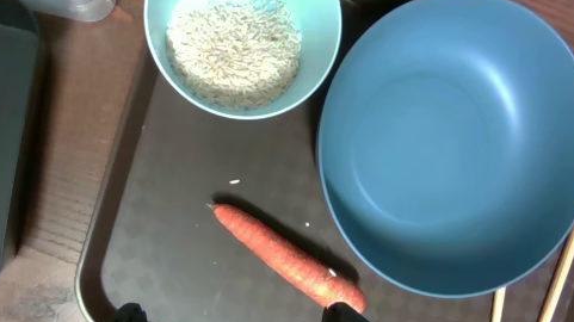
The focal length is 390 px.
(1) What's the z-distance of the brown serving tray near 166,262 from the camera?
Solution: 0.281 meters
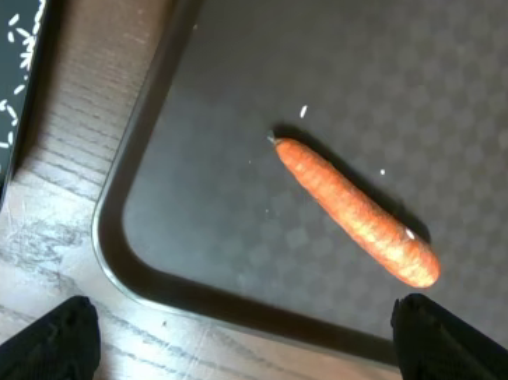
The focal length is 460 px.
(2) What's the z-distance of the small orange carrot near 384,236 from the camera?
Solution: 0.259 meters
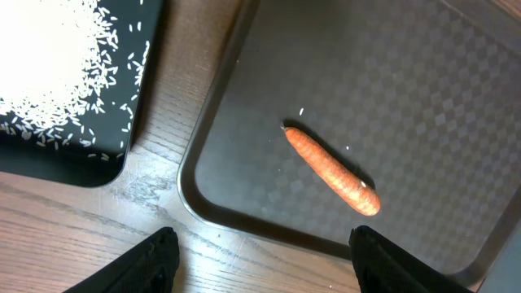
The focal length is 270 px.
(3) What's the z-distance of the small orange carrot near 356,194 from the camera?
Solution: 0.259 meters
